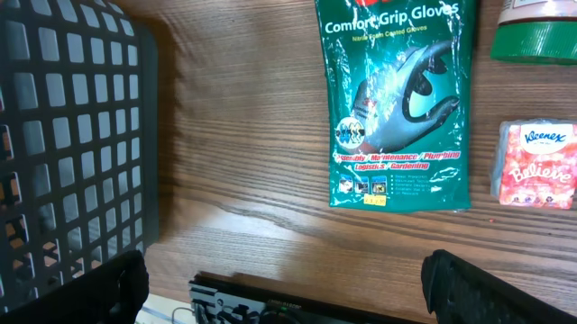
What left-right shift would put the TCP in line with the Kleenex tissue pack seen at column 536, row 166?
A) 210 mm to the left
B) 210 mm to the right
B)

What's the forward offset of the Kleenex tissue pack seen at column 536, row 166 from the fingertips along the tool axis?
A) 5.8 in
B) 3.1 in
A)

